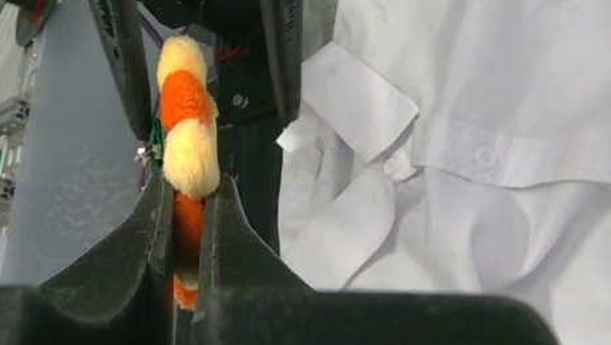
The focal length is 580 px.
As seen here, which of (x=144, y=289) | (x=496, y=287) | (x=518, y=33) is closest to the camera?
(x=144, y=289)

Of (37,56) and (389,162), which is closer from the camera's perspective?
(389,162)

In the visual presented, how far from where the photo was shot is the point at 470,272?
0.941 ft

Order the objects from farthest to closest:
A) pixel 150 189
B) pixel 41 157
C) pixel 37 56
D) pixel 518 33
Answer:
1. pixel 37 56
2. pixel 41 157
3. pixel 518 33
4. pixel 150 189

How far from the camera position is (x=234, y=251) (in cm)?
9.3

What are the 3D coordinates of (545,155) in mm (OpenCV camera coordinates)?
(119, -9, 311)

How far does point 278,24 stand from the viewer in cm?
14.3

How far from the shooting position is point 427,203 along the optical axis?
31.3cm

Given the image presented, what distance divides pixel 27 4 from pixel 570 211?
0.821 metres

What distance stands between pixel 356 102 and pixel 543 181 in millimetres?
125

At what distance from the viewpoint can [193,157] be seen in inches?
4.75

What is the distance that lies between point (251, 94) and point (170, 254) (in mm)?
384

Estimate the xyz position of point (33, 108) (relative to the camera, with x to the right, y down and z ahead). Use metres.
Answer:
(-0.388, -0.090, 0.774)

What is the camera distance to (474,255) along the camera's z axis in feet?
0.956

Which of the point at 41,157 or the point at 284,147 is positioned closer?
the point at 284,147

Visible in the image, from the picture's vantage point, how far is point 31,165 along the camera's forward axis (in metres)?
0.735

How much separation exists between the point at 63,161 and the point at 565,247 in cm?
56.2

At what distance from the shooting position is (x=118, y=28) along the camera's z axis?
0.136 meters

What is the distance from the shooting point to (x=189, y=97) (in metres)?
0.129

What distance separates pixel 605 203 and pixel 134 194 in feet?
1.320

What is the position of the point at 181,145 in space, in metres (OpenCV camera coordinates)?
(-0.027, -0.006, 0.122)

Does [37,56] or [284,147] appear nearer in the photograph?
[284,147]

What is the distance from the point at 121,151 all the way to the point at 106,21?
478 mm
